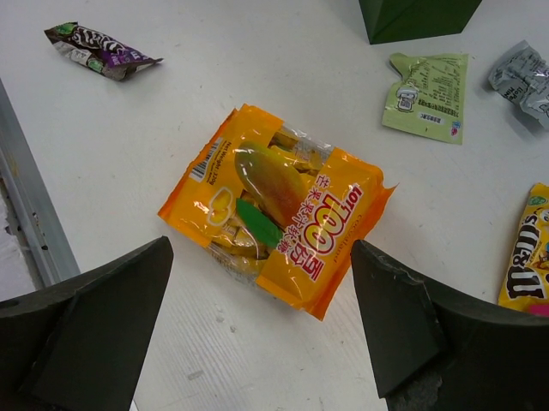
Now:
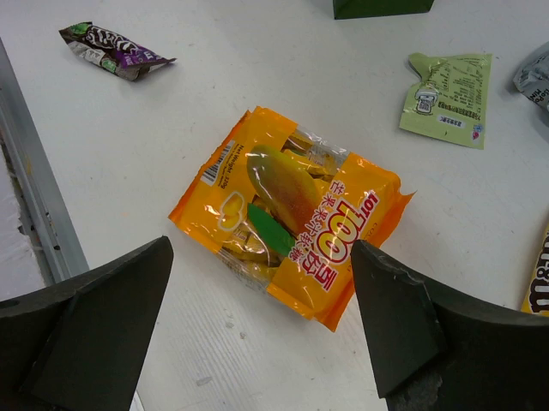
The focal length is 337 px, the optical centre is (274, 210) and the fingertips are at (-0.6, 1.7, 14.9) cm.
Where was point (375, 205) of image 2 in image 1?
[359, 197]
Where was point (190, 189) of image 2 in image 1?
[178, 186]
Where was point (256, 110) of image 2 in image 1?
[242, 108]
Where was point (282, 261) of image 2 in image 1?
[271, 253]
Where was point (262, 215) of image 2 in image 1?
[251, 209]
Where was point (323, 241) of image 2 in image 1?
[310, 232]
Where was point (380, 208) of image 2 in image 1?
[364, 200]
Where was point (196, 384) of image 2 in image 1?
[188, 378]
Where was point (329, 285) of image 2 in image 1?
[317, 275]
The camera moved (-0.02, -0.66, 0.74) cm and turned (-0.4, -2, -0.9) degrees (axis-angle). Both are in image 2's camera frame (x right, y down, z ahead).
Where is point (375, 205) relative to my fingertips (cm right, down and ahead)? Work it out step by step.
In image 1: (359, 197)
Lens distortion: small
Without the rotation = (359, 197) rotated by (0.4, 2, 0.9) degrees = (372, 196)
Disparity in y = 196 - 205 = -9 px, too small to triangulate
Depth by eye ~ 25.4 cm
Right of the camera = (x - centre x) * depth / focal length = (375 - 274) * 25.4 / 337 = 7.6 cm
Down from the camera = (y - centre y) * depth / focal length = (205 - 210) * 25.4 / 337 = -0.4 cm
Offset = (right, down, depth) - fingertips = (7.6, -0.4, 25.4) - (-0.6, 1.7, 14.9) = (8.2, -2.1, 10.5) cm
Is that point where the fingertips would close? no
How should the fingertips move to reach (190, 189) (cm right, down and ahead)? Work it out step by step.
In image 1: (178, 186)
Lens distortion: small
Without the rotation = (178, 186) rotated by (0.4, 2, 0.9) degrees = (191, 182)
Disparity in y = 182 - 189 = -7 px, too small to triangulate
Depth by eye ~ 30.5 cm
Right of the camera = (x - centre x) * depth / focal length = (190 - 274) * 30.5 / 337 = -7.6 cm
Down from the camera = (y - centre y) * depth / focal length = (189 - 210) * 30.5 / 337 = -1.9 cm
Offset = (right, down, depth) - fingertips = (-7.6, -1.9, 30.5) - (-0.6, 1.7, 14.9) = (-7.0, -3.6, 15.6) cm
Is that point where the fingertips would close? no
